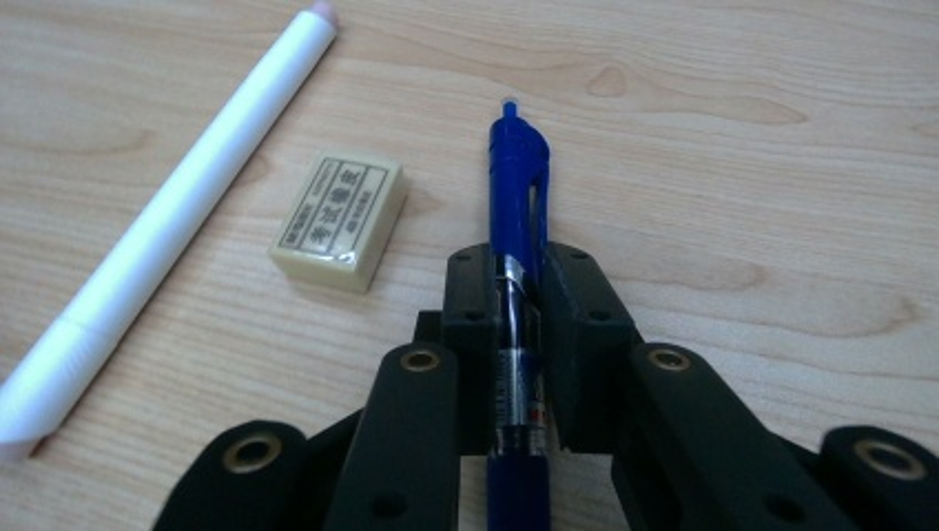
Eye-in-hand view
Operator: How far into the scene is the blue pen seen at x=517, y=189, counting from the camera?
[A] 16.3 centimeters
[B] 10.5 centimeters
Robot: [B]
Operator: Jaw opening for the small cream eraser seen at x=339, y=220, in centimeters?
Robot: 2.4 centimeters
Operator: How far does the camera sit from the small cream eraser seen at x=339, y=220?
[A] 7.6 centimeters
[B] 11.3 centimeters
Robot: [B]
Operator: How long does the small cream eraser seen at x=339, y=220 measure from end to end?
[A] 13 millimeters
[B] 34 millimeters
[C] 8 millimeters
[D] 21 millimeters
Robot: [B]
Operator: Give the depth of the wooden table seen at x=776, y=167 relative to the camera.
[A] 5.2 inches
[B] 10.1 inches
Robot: [A]
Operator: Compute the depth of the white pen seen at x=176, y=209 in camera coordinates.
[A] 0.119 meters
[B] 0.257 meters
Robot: [A]
